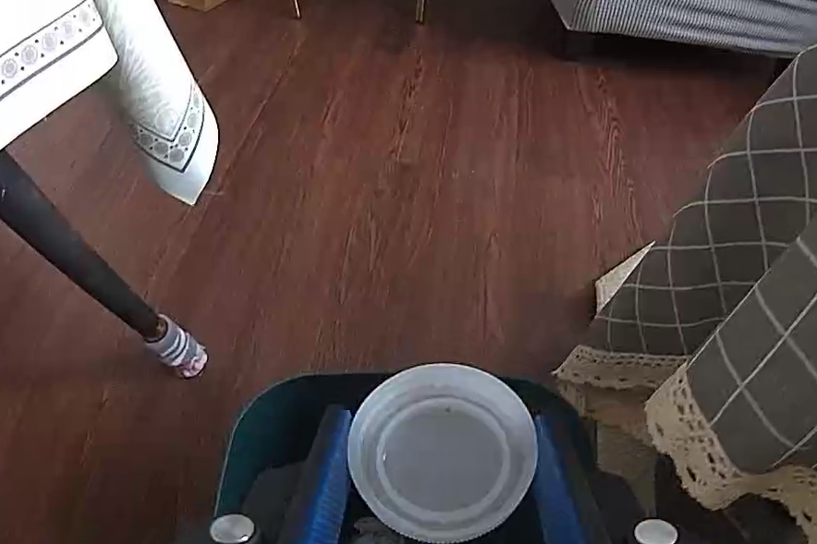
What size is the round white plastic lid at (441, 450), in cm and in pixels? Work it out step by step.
Physical size ≈ 4.1 cm
Edge pixels: (385, 379), (501, 524)
Size in the image = √((501 - 385)² + (524 - 379)²) = 186 px
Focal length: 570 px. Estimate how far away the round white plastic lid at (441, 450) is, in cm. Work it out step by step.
Distance from the camera = focal length × physical size / size in the image = 570 × 4.1 / 186 = 12.6 cm
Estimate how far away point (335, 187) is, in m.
0.851
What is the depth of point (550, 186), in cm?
86.5
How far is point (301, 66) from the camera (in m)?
1.070
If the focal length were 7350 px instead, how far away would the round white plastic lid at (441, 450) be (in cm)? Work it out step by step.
Distance from the camera = focal length × physical size / size in the image = 7350 × 4.1 / 186 = 162.0 cm
